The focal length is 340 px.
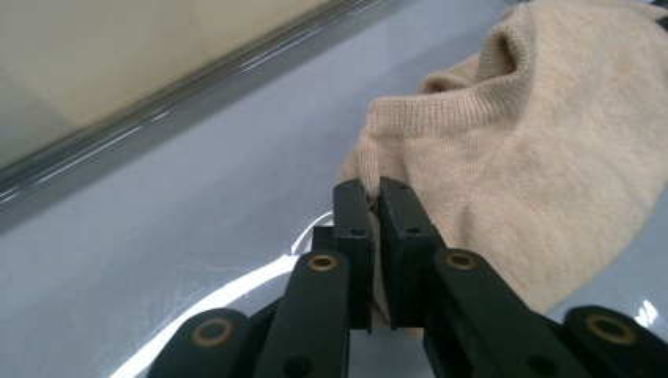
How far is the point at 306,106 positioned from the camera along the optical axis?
14.1 cm

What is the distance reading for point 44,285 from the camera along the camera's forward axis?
0.365 ft

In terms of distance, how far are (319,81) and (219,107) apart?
4.3 centimetres

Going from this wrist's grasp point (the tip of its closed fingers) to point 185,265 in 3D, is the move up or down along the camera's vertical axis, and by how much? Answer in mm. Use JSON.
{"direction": "down", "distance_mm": 18}

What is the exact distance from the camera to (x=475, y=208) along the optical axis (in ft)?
0.309

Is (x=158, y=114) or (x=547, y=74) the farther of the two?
(x=158, y=114)

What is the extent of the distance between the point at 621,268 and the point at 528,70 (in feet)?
0.263

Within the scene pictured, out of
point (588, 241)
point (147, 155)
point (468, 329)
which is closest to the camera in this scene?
point (468, 329)

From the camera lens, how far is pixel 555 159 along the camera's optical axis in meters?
0.097

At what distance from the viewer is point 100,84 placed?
0.388ft

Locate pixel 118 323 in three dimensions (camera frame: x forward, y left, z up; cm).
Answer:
(10.7, 6.8, -4.3)

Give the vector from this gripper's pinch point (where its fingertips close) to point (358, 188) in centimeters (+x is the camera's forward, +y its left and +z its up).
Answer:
(-1.9, 0.3, 0.8)

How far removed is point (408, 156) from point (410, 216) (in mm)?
25

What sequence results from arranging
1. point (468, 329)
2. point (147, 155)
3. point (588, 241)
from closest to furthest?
point (468, 329)
point (588, 241)
point (147, 155)

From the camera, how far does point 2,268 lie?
4.45 inches

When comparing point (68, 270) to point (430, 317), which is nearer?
point (430, 317)

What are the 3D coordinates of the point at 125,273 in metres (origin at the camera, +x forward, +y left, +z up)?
(0.113, 0.070, -0.028)

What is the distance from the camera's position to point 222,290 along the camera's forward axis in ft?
0.368

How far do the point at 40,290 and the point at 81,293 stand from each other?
1.3cm

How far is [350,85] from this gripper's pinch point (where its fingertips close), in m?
0.061

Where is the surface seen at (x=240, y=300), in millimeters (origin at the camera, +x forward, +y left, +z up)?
(111, 31, -36)

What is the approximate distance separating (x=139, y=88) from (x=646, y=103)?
0.178m

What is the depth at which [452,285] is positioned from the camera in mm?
60

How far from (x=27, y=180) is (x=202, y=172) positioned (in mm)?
62

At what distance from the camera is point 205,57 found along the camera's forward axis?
13.8 centimetres

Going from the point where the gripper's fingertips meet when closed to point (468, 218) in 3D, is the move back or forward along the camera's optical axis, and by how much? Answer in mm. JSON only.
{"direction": "back", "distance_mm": 20}
